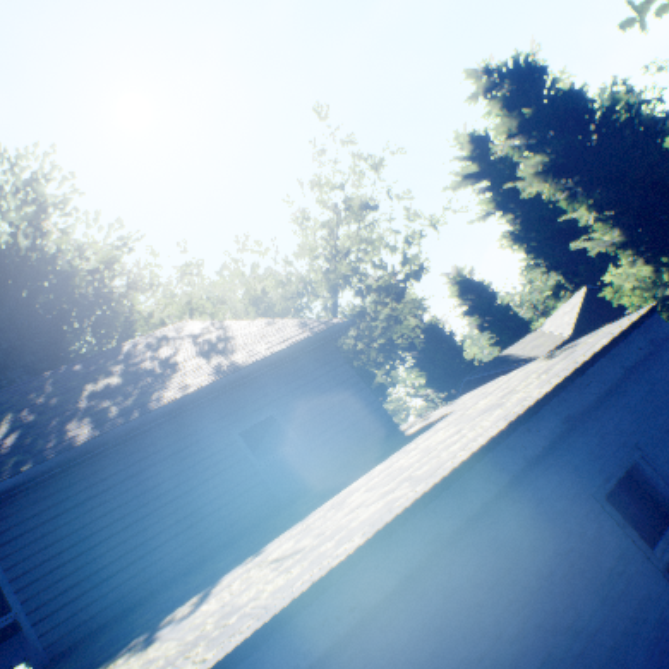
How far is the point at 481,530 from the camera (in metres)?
4.26

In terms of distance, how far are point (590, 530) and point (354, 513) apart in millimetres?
1967

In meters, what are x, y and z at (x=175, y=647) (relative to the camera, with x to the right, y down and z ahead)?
(-1.13, 2.22, 3.66)

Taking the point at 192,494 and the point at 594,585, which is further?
the point at 192,494

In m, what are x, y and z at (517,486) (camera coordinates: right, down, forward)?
(1.51, 1.29, 4.67)

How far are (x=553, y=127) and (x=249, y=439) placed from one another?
1898 centimetres

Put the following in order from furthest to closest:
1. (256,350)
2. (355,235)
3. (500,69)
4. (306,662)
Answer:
(500,69)
(355,235)
(256,350)
(306,662)

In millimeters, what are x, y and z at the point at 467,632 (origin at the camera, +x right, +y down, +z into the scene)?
(896, 2046, 3719)

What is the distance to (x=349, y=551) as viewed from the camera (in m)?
3.58

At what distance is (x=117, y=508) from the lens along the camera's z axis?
26.0ft

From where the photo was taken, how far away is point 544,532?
4494 millimetres

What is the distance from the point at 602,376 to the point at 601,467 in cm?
112

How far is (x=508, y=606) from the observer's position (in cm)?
396

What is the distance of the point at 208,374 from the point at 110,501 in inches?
118

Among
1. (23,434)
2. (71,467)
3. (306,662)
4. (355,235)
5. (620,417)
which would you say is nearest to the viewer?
(306,662)

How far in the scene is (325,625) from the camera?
130 inches

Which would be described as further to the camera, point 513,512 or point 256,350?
point 256,350

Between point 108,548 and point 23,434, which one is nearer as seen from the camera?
point 108,548

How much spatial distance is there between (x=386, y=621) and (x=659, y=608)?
246 centimetres

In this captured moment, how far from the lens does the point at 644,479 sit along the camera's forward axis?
5708 millimetres

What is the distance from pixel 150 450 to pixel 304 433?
111 inches

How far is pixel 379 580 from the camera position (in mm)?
3624

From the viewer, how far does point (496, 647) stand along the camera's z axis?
3.74 meters
